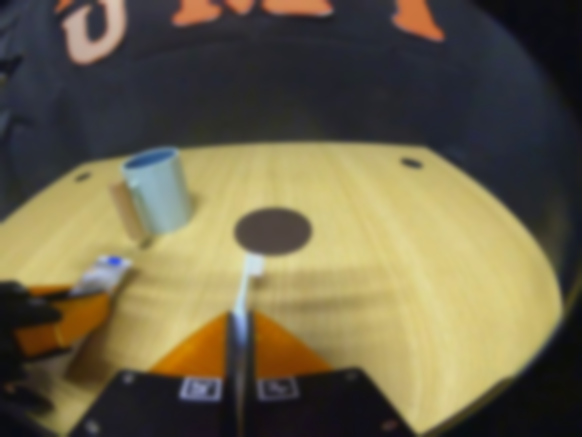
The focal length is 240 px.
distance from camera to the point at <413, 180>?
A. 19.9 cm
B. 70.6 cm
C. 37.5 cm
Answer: C.
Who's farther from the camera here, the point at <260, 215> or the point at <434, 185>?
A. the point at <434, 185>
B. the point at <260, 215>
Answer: A.
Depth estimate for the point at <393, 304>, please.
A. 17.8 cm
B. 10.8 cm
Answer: A.
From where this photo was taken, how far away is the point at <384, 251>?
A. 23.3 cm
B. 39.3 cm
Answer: A.
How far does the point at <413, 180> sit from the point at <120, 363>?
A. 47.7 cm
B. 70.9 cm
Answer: A.
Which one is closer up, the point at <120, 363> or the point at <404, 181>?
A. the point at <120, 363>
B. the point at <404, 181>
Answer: A.
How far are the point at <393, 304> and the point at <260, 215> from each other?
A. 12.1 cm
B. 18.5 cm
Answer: B.
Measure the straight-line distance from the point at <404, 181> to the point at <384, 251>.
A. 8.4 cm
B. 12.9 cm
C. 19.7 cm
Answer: C.
